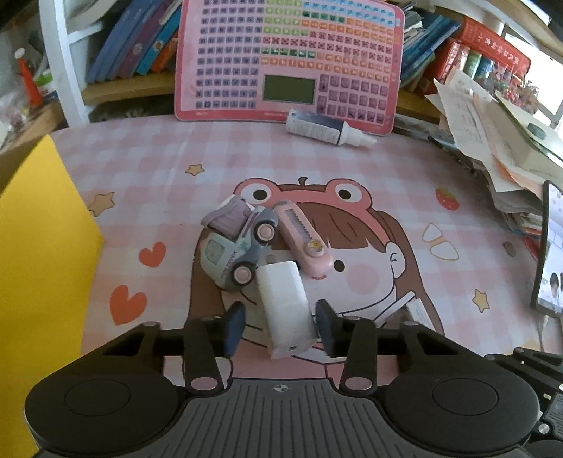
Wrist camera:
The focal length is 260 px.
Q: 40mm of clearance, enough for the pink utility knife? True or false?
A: true
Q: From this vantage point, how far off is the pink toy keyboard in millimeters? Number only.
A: 286
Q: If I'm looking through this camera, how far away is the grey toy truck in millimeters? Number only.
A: 159
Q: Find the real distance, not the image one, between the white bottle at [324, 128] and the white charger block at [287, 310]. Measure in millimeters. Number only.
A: 237
